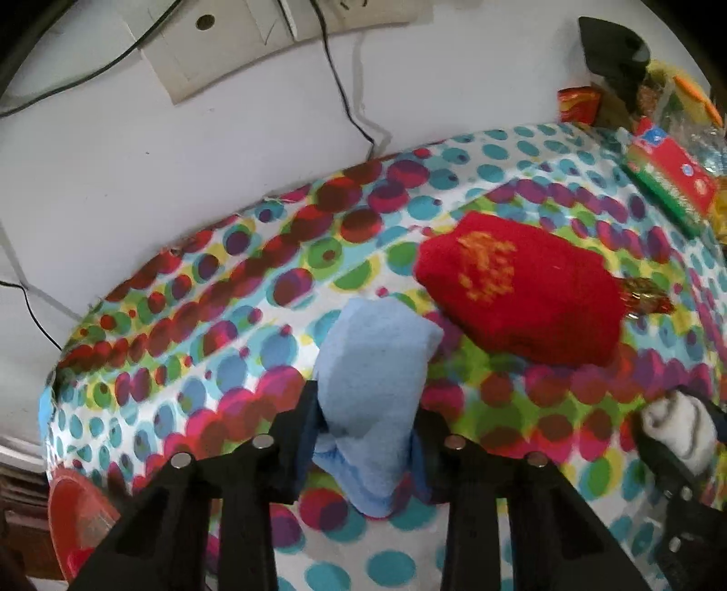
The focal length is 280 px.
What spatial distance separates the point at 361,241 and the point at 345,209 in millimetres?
32

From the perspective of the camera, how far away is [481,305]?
10.6cm

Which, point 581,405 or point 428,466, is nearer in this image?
point 428,466

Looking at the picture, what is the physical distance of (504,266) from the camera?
9.9 cm

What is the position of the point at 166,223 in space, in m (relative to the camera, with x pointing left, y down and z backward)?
(0.150, -0.071, -0.173)

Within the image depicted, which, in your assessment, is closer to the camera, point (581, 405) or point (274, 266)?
point (581, 405)

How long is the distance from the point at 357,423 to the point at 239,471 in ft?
0.157

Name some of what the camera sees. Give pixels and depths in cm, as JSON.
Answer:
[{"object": "rolled red sock", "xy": [523, 296], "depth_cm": 9.6}, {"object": "rolled light blue sock", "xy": [377, 364], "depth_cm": 10.2}, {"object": "dotted tablecloth", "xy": [182, 364], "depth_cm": 15.9}]

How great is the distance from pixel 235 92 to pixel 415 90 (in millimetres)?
128

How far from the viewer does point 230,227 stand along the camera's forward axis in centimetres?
18.8

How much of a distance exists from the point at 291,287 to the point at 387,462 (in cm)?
11.4

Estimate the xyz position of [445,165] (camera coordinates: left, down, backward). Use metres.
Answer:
(-0.066, -0.114, -0.185)

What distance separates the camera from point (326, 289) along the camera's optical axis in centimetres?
15.9

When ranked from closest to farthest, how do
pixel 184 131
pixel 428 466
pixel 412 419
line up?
pixel 428 466, pixel 412 419, pixel 184 131

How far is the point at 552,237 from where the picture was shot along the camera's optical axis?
0.331 ft

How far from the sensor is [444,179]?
7.04 inches

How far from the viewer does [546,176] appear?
16.4cm

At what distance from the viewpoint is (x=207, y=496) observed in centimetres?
6.1
